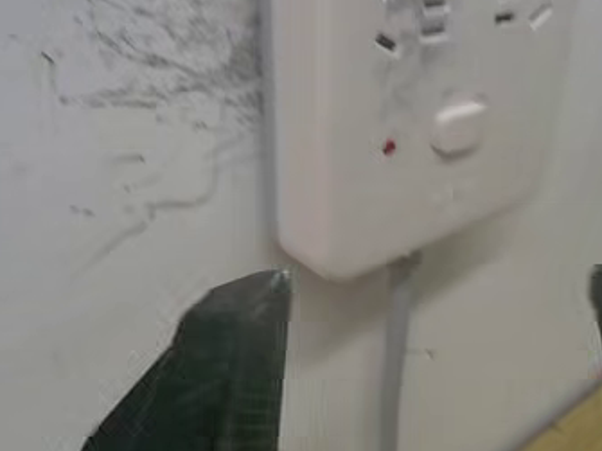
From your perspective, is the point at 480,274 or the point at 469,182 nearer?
the point at 469,182

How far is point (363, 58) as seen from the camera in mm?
152

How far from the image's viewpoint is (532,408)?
34.5cm

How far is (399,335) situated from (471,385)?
73 millimetres

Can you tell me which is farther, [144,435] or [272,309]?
[272,309]

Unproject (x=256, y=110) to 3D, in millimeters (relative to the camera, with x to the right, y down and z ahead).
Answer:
(-10, -27, 173)

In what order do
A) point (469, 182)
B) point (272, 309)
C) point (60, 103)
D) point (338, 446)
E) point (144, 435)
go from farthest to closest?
point (338, 446) → point (469, 182) → point (60, 103) → point (272, 309) → point (144, 435)

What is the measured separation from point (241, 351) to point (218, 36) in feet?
0.332

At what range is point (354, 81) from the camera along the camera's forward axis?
0.500 feet

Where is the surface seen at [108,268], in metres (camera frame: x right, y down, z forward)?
(-0.043, 0.010, 0.167)

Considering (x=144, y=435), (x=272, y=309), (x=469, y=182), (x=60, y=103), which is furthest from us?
(x=469, y=182)

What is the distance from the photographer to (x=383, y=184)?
17.2 cm

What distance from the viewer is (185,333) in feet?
0.263

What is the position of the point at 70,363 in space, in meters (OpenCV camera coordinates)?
(-0.053, 0.032, 0.172)

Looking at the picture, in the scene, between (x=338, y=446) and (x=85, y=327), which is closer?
(x=85, y=327)

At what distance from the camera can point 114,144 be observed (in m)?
0.156

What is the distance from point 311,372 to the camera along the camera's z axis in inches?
8.77

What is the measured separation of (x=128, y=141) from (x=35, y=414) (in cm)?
6.7

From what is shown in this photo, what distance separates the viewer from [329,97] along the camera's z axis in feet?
0.492

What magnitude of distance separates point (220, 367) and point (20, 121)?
90mm

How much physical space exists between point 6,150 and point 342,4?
7.1 cm

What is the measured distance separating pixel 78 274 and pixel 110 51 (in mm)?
49

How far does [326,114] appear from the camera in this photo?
151mm
